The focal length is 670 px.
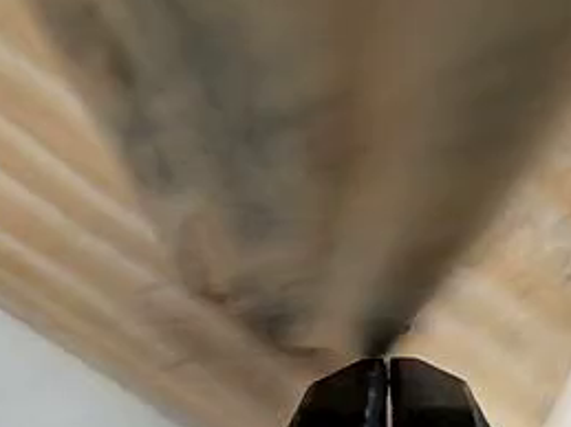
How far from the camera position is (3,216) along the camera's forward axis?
145mm

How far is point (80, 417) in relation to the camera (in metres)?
0.128

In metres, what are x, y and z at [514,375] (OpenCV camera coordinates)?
(0.048, 0.033, 0.132)

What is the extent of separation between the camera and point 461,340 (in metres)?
0.133

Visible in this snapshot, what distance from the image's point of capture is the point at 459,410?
0.244 ft

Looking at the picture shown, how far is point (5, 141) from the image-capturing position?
0.493 ft

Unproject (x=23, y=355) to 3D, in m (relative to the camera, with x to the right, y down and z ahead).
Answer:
(-0.051, 0.028, 0.135)

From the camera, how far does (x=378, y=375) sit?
0.283ft

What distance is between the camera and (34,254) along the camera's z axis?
5.58 inches

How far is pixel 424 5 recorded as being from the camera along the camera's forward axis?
7.7 centimetres

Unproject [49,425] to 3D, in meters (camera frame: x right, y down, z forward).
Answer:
(-0.044, 0.040, 0.127)

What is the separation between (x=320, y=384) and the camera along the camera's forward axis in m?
0.086
